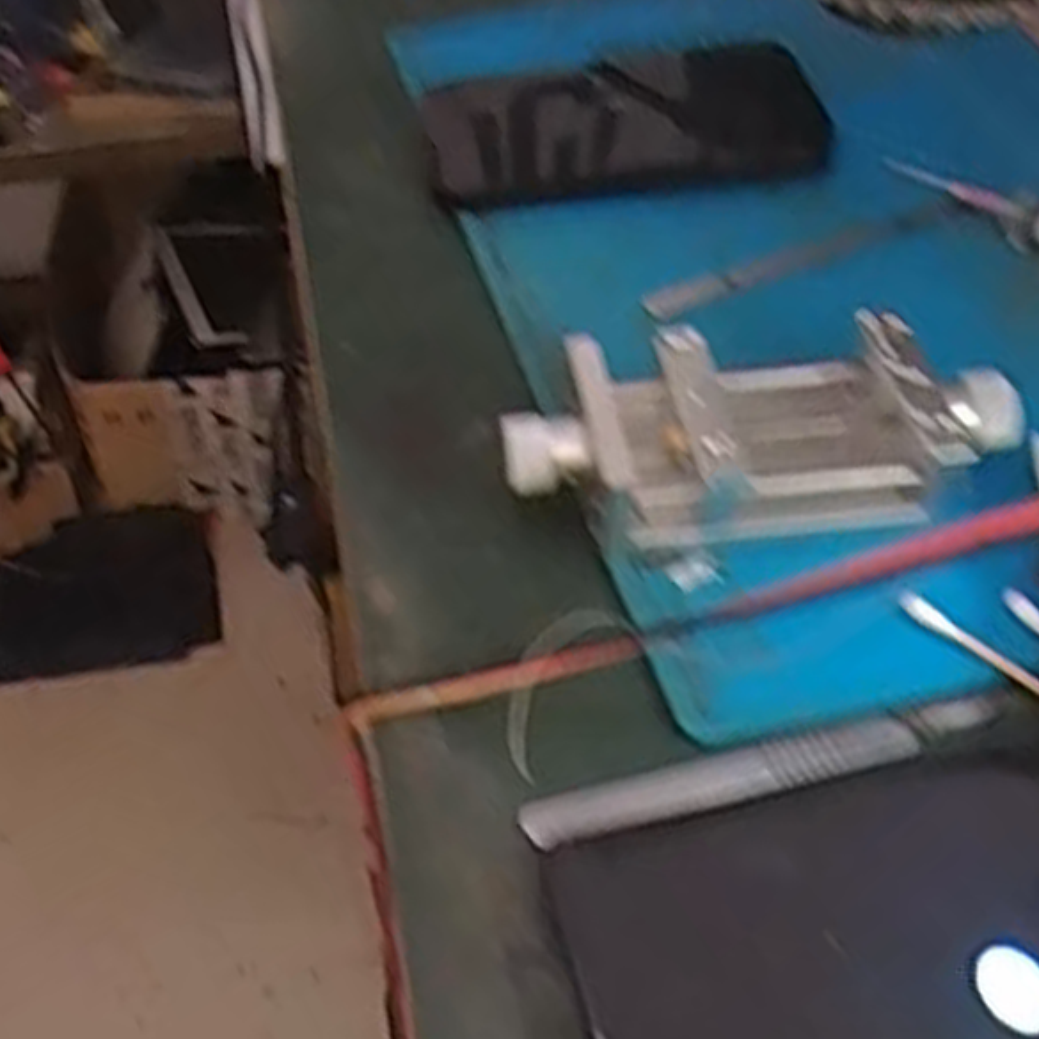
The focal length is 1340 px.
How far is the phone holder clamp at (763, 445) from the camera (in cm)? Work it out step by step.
Edge pixels: (501, 452), (1024, 412)
True size ≈ 14.7 cm
Size in the image = √((1024 − 501)² + (452 − 412)²) = 525 px
Distance = focal length × true size / size in the image = 1340 × 14.7 / 525 = 37.5 cm
